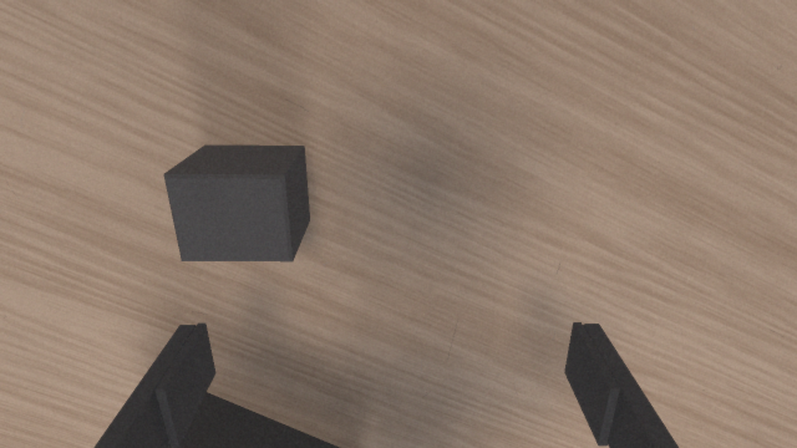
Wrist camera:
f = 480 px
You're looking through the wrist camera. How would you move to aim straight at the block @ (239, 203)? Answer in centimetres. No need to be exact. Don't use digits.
Left: five centimetres; up: four centimetres
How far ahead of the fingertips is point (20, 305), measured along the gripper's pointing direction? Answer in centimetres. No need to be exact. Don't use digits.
Six centimetres
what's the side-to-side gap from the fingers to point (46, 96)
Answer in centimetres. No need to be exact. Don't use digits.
Left: twelve centimetres
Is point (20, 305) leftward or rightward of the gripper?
Left
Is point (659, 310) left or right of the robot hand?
Right
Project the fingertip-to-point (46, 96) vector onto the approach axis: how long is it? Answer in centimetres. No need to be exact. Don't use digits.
Six centimetres
